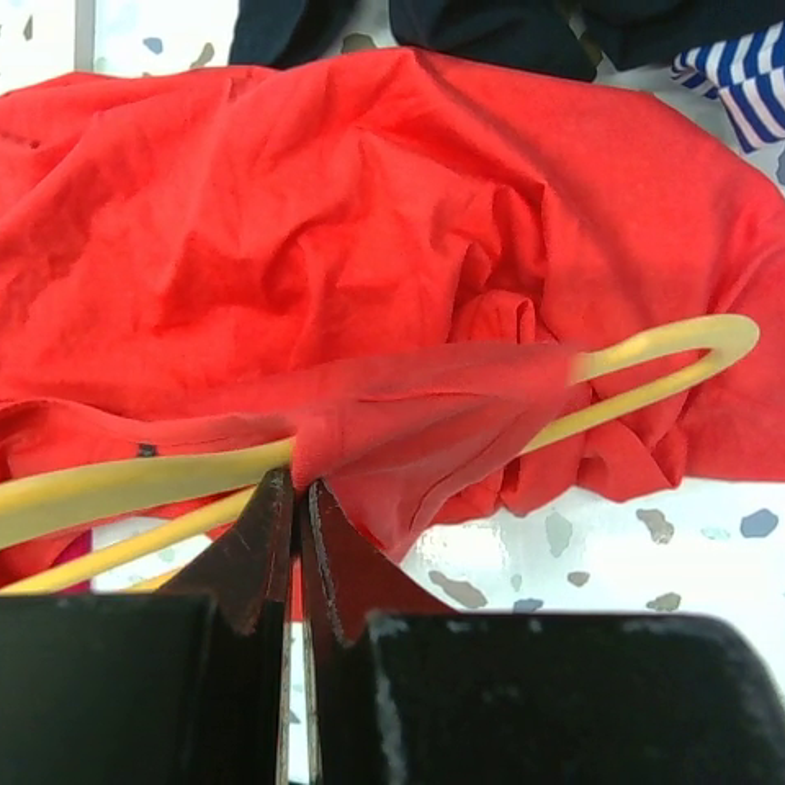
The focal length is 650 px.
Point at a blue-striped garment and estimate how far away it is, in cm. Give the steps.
Pixel: (759, 72)
Edges: (741, 38), (774, 141)
Apparent size = √((774 − 741)² + (141 − 38)²) = 108 px
True size ≈ 3.9 cm
Distance from the camera = focal length × true size ÷ apparent size = 650 × 3.9 ÷ 108 = 23.5 cm
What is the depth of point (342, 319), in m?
0.311
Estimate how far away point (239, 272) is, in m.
0.319
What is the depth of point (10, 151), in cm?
33.3
